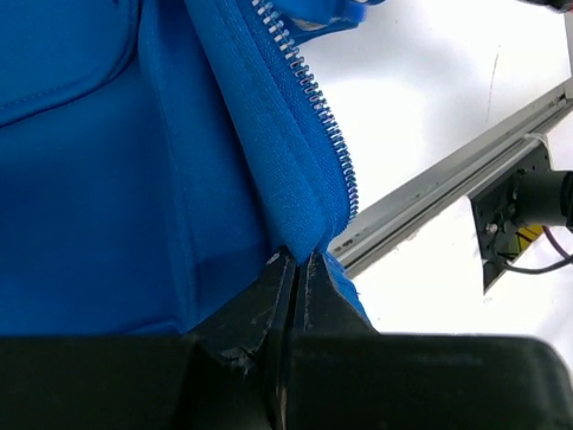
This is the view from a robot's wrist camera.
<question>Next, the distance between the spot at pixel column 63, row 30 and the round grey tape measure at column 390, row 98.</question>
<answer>not in the image</answer>
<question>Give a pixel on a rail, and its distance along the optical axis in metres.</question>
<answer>column 461, row 168, 0.489 m</answer>
